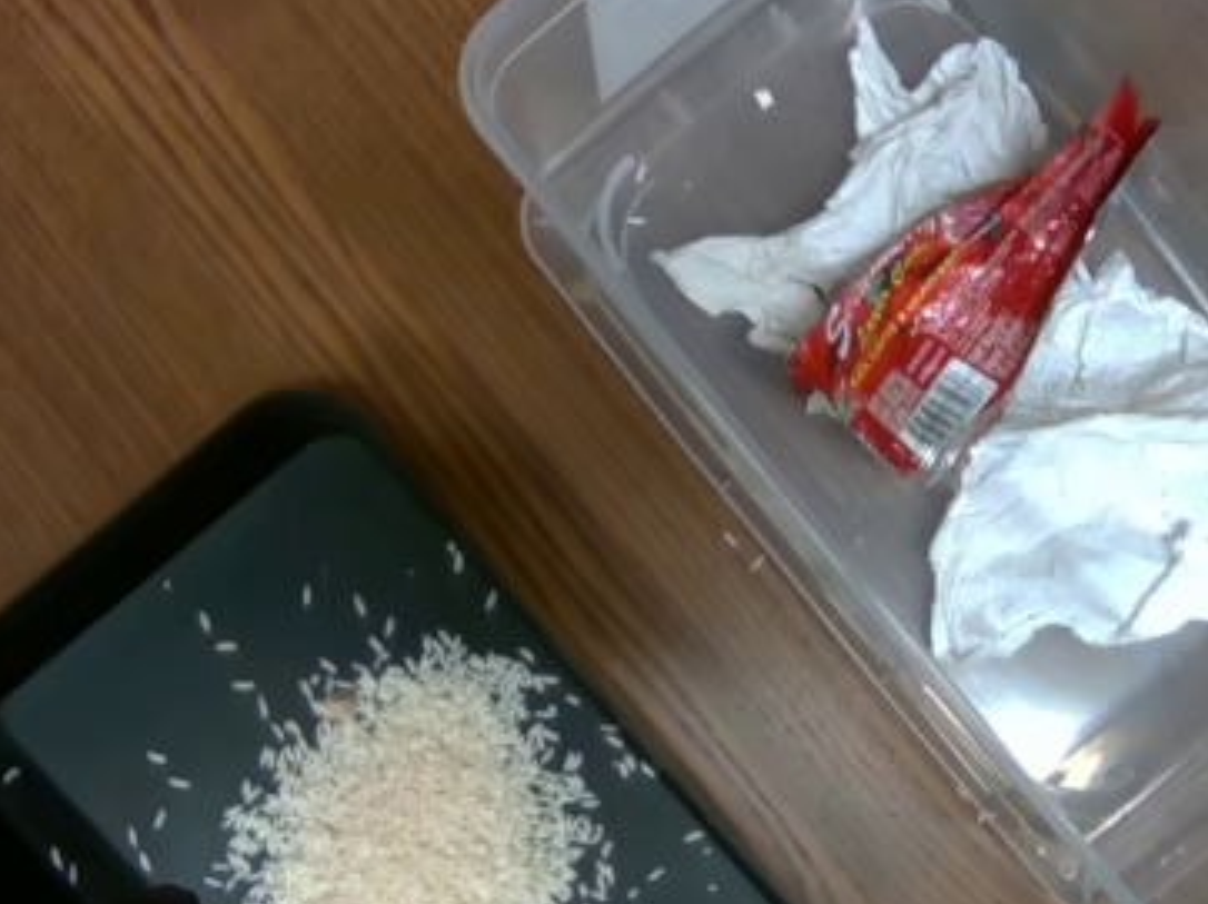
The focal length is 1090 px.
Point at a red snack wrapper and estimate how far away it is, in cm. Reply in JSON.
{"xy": [916, 348], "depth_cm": 34.8}
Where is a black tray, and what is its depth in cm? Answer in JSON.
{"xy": [5, 775], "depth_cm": 34.4}
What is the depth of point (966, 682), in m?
0.375
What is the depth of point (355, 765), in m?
0.353
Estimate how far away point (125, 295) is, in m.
0.347
